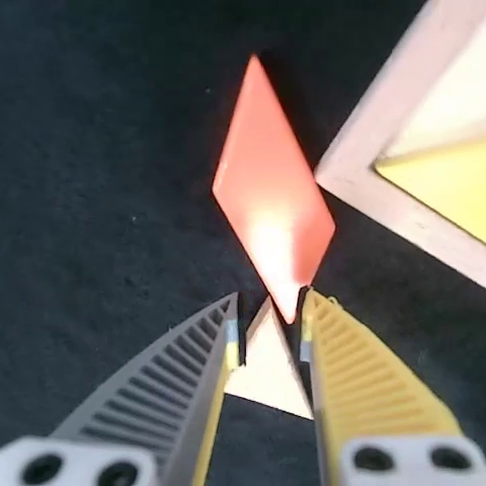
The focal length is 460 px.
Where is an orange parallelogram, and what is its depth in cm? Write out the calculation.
Location: (270, 203)
Opposite edges: (223, 211), (310, 171)
Size in pixels = √((310 - 223)² + (211 - 171)²) = 96 px
Physical size ≈ 2.6 cm
Depth = focal length × physical size / size in pixels = 460 × 2.6 / 96 = 12.5 cm
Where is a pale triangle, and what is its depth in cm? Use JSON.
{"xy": [266, 370], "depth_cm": 14.9}
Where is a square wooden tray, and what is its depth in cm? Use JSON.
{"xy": [440, 228], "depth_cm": 12.6}
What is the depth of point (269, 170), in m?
0.120
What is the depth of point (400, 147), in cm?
11.8
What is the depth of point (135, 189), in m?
0.129
